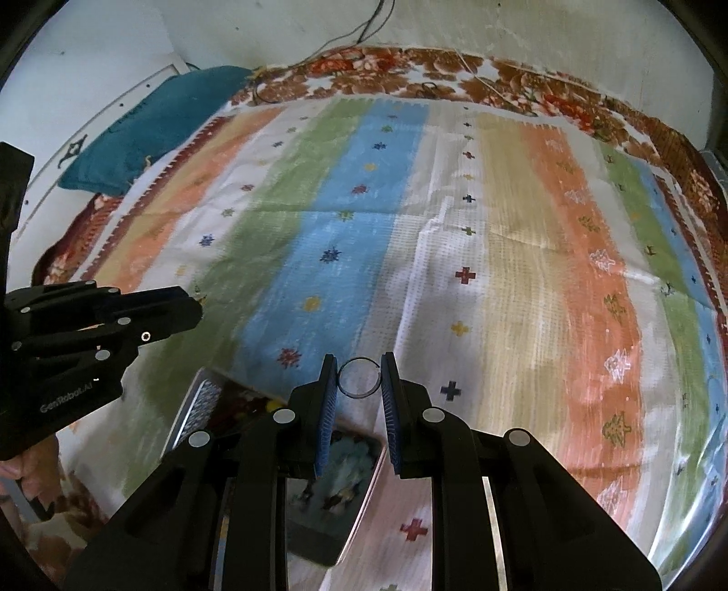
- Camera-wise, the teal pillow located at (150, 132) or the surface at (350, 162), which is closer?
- the surface at (350, 162)
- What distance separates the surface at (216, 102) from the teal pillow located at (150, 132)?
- 23.6 cm
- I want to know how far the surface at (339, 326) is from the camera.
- 25.2 cm
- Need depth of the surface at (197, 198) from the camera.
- 39.6 cm
